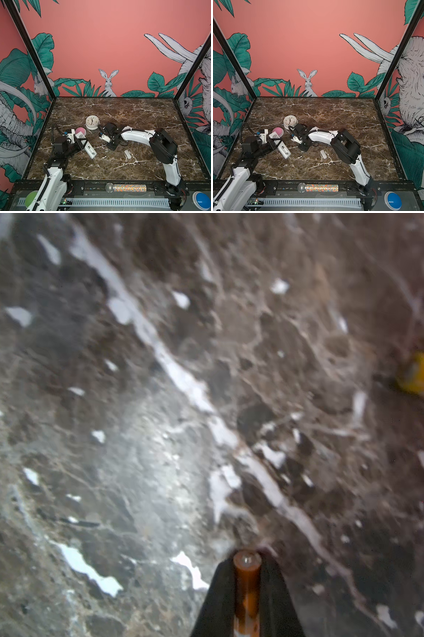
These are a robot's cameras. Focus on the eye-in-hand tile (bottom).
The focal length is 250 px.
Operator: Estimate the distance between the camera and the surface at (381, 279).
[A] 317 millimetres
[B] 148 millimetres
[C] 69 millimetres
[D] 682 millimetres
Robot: [C]
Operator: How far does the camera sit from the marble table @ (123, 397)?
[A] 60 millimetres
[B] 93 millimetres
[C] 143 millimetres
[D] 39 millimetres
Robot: [B]
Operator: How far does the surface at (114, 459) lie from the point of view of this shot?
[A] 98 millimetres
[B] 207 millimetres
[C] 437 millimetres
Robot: [A]
